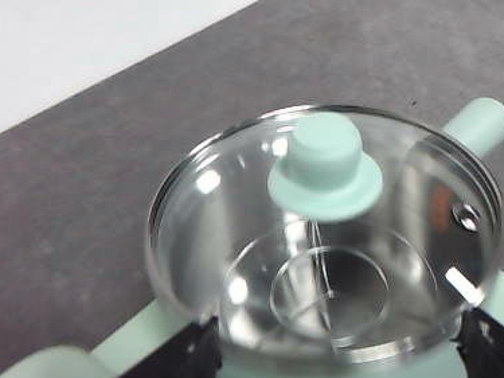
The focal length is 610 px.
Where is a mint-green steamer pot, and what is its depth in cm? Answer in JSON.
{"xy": [311, 197], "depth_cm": 25.0}
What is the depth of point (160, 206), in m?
0.282
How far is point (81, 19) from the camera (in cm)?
59.9
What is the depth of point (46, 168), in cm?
52.9
